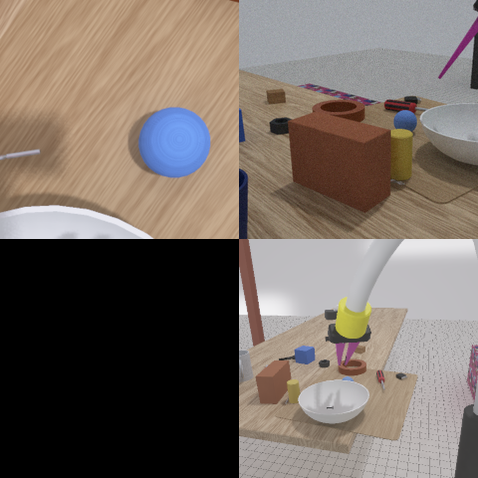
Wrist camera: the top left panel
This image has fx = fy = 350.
The depth of point (90,92) is 24 centimeters.
The z-distance from the camera to the ball seen at (174,142) is 19 centimeters.
Point (142,3) is at a depth of 25 centimeters.
The range from the camera to point (235,85) is 24 centimeters.
Looking through the camera, point (143,210) is about 23 centimeters away.
A string stretched from point (142,3) to the ball seen at (174,142) would measure 11 centimeters.
